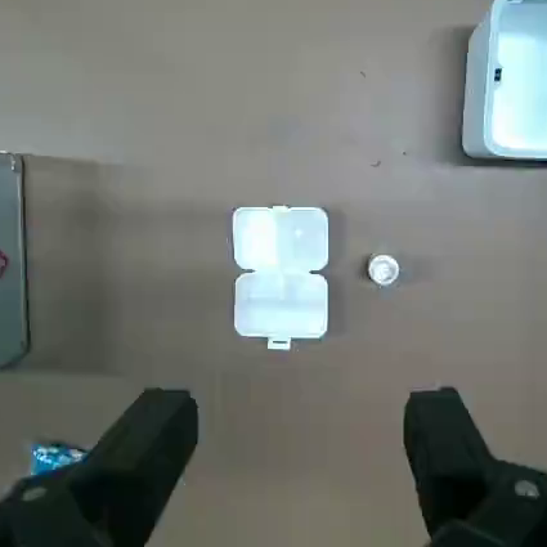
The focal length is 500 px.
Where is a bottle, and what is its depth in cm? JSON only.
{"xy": [381, 268], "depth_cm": 55.2}
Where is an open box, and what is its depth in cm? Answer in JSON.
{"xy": [282, 273], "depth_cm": 58.7}
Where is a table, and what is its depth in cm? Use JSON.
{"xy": [111, 57], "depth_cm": 57.2}
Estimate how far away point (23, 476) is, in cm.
64.9
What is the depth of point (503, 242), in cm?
58.8
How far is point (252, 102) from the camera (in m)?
0.575
